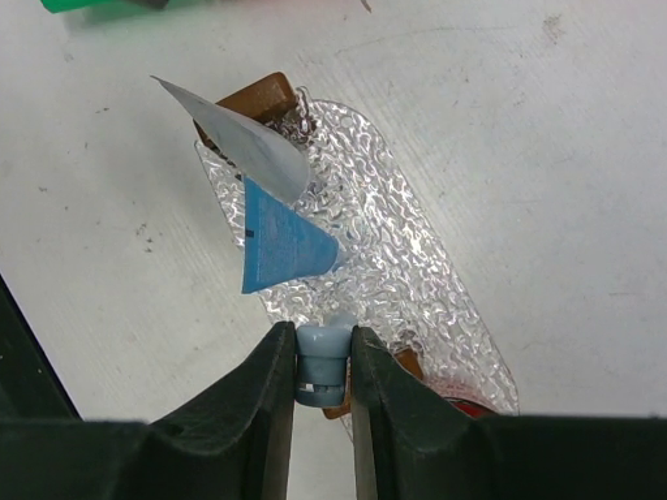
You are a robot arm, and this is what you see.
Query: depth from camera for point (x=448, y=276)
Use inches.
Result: 14
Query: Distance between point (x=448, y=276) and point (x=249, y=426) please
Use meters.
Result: 0.29
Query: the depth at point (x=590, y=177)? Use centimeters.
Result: 34
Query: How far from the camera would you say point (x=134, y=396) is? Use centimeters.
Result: 38
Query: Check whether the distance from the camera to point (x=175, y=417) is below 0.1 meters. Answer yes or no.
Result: Yes.
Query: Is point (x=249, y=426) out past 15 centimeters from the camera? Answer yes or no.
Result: No.
